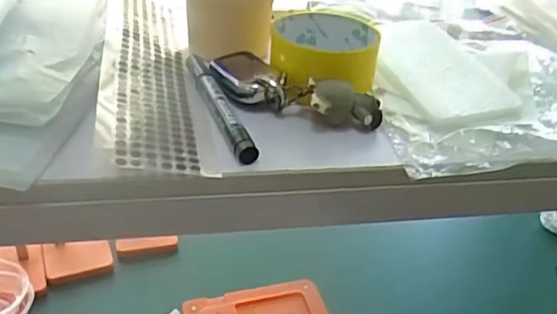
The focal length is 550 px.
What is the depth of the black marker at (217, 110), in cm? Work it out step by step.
Opposite edges: (189, 55), (252, 163)
Actual size across the line of sight ≈ 8.9 cm
Size in the image = sqrt((252 - 189)^2 + (163 - 55)^2) = 125 px
Distance from the camera = focal length * actual size / size in the image = 550 * 8.9 / 125 = 39.2 cm
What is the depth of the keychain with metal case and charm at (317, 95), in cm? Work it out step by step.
Opposite edges: (208, 66), (382, 120)
Actual size across the line of sight ≈ 13.2 cm
Size in the image = sqrt((382 - 208)^2 + (120 - 66)^2) = 182 px
Distance from the camera = focal length * actual size / size in the image = 550 * 13.2 / 182 = 39.9 cm
